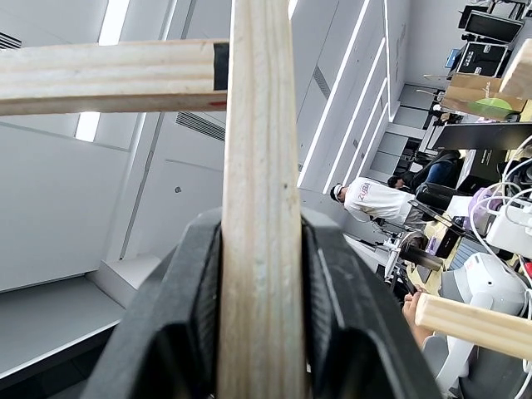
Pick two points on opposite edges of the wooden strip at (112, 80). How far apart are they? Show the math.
Physical size ≈ 2.5 cm
Endpoints: (112, 46), (113, 112)
Size in pixels = √((113 - 112)² + (112 - 46)²) = 66 px
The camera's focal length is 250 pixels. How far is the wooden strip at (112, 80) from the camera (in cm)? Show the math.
Distance from the camera = focal length × physical size / size in pixels = 250 × 2.5 / 66 = 9.5 cm
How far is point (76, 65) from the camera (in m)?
0.091
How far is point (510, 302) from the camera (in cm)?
39.8
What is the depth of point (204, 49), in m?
0.096
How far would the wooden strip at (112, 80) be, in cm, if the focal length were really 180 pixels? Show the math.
Distance from the camera = focal length × physical size / size in pixels = 180 × 2.5 / 66 = 6.8 cm
